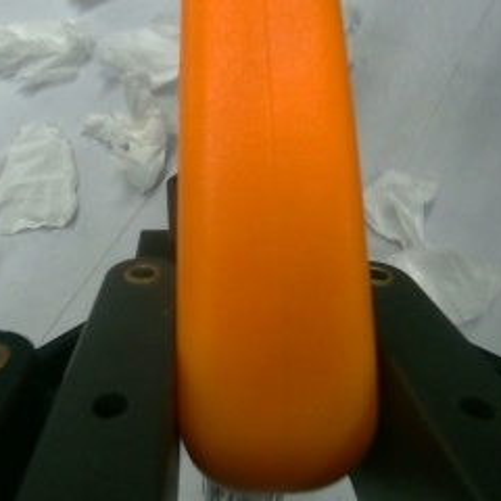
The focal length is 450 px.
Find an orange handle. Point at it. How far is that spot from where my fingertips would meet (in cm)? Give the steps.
Where the fingertips would meet: at (222, 231), depth ≈ 10.8 cm
Orange handle: at (278, 385), depth ≈ 6.3 cm
Forward = object depth - fingertip depth = 6.3 - 10.8 = -4.5 cm
Right of the fingertips ≈ 0.6 cm
Down from the fingertips ≈ 2.3 cm
Total distance = sqrt(forward^2 + right^2 + down^2) = sqrt((-4.5)^2 + 0.6^2 + 2.3^2) = 5.1 cm
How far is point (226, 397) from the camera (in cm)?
6.3
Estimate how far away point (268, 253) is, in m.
0.067
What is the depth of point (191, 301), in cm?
6.8
